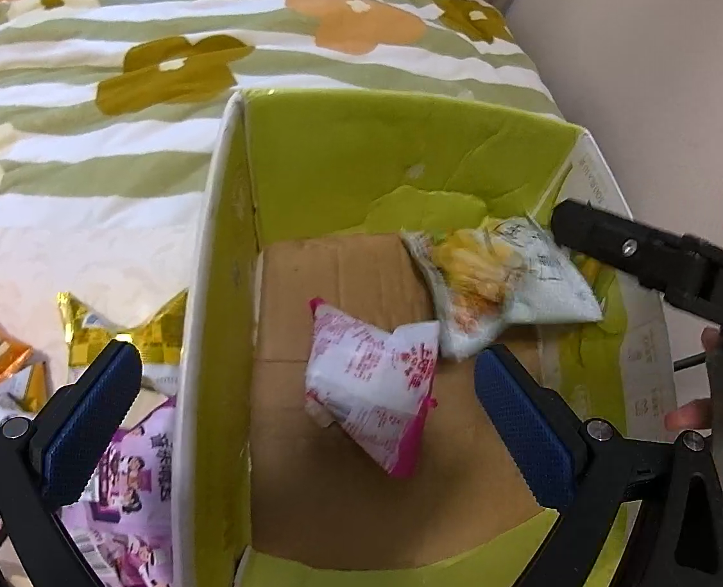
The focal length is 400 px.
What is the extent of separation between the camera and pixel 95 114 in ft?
1.646

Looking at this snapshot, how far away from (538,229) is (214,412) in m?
0.239

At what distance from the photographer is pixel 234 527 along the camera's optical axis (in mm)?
194

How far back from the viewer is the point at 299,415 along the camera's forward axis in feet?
0.849

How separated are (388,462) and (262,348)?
0.116 meters

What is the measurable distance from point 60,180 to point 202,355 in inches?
20.80

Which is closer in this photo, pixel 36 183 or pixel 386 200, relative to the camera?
pixel 386 200

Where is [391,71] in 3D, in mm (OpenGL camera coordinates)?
(69, 426, -683)

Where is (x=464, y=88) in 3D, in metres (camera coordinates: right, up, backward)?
(0.220, 0.405, -0.708)

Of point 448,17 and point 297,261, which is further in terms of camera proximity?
point 448,17

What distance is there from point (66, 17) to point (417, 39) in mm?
801

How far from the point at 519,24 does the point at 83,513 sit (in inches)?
52.61

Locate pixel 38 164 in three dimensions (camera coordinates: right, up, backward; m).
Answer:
(-0.519, 0.191, -0.455)

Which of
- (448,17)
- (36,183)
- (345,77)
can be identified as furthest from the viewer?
(448,17)

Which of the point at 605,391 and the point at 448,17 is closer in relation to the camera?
the point at 605,391

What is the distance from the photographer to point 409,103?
21.8 cm

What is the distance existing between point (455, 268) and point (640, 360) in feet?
0.460

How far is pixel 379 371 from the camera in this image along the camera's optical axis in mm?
224

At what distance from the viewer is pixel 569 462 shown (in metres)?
0.075

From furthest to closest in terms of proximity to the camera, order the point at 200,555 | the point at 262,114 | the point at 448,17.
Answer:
the point at 448,17
the point at 262,114
the point at 200,555

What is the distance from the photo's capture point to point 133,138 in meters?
0.493

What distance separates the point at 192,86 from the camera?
545 mm

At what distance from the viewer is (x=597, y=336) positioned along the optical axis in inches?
9.48
